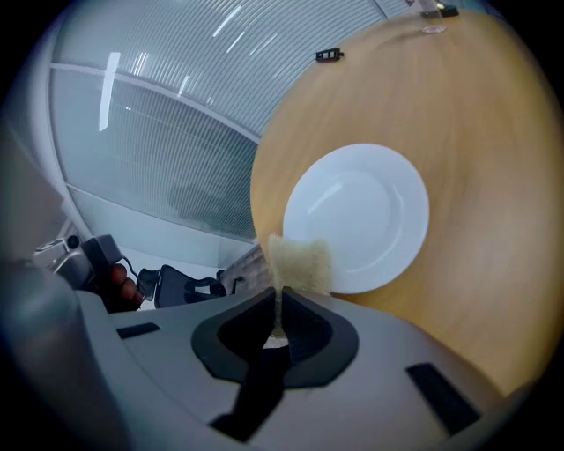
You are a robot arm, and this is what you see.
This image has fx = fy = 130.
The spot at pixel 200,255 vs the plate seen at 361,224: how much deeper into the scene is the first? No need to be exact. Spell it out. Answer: one thousand six hundred forty-four millimetres
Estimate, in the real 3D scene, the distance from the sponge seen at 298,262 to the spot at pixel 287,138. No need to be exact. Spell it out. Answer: two hundred eighty-four millimetres
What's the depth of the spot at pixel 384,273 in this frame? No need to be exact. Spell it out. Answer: eighty millimetres
